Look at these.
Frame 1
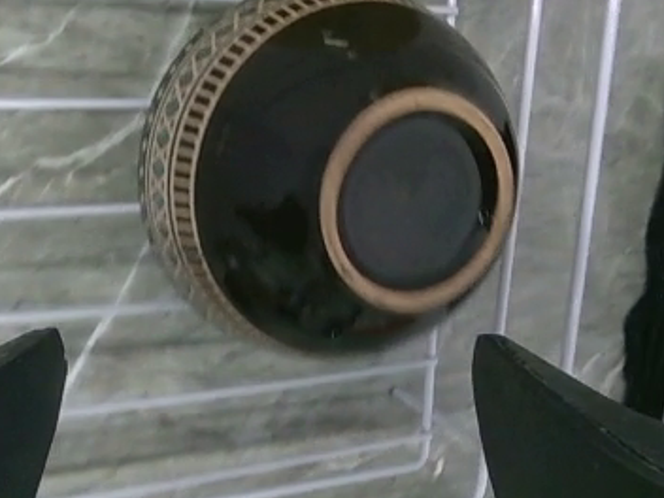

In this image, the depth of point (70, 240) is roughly 231 mm.
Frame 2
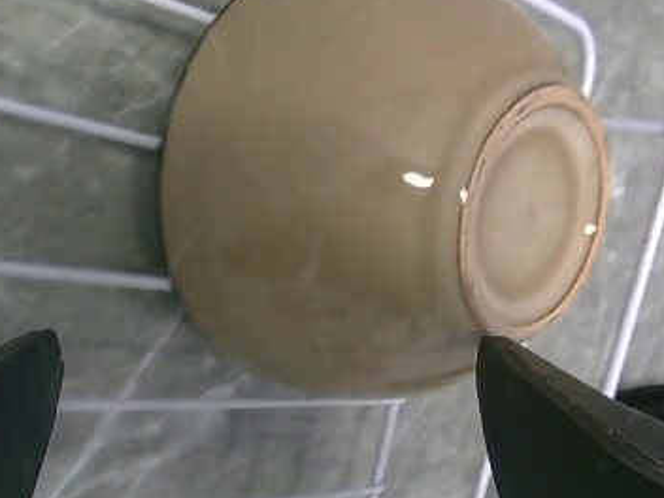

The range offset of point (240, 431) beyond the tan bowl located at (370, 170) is 83 mm.
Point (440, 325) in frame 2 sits 151 mm from the camera.
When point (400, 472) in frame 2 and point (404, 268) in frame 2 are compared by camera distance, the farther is point (400, 472) in frame 2.
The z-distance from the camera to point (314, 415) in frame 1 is 282 mm.
